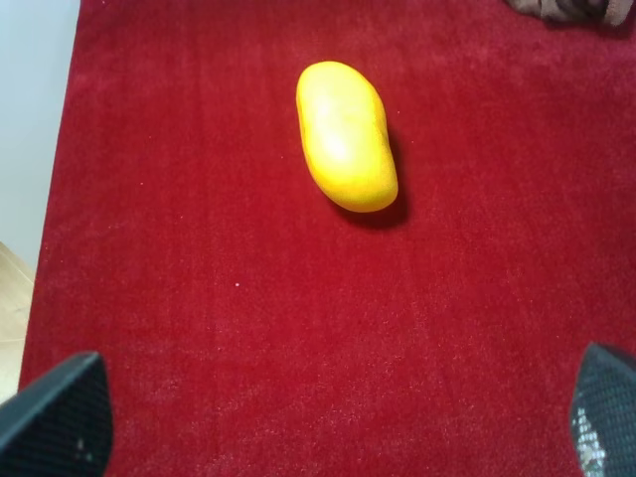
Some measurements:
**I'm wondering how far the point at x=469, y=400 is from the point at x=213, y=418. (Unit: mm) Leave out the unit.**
155

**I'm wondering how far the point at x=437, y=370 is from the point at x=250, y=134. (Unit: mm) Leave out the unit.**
260

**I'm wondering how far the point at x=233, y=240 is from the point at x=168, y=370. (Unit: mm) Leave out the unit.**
107

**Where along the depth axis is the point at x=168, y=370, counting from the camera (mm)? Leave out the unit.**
395

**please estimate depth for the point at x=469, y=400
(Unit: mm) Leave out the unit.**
362

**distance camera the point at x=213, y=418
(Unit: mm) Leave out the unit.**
371

